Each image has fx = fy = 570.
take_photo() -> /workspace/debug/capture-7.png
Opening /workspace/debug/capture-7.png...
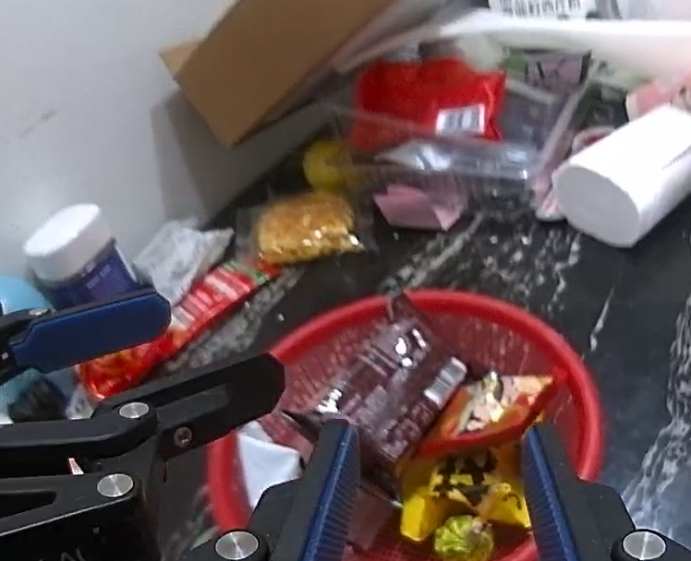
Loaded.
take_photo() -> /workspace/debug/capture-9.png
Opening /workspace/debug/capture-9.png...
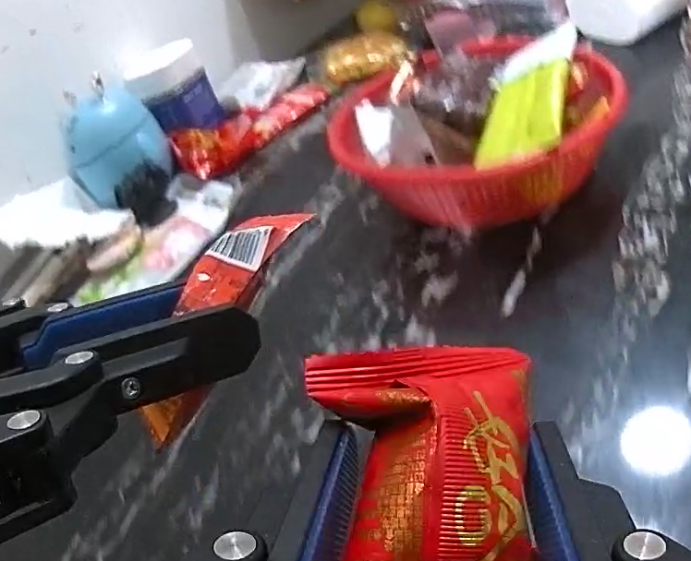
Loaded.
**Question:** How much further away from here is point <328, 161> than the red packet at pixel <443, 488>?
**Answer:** 353 mm more distance.

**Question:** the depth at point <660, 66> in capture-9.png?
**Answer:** 395 mm or so.

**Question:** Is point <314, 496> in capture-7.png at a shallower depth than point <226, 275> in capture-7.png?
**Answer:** yep

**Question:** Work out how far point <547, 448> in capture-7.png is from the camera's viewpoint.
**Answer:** Roughly 104 mm.

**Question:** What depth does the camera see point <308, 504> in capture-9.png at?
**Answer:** The depth is 90 mm.

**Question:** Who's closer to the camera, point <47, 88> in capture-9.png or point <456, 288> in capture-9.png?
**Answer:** It's point <456, 288> in capture-9.png.

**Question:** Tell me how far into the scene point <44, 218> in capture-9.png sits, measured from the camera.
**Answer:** Approximately 432 mm.

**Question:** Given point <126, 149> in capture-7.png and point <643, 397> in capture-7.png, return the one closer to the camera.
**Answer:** Point <643, 397> in capture-7.png, I think.

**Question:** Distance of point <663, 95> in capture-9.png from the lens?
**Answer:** It's roughly 362 mm from the lens.

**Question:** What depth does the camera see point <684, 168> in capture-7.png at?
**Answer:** Maybe 363 mm.

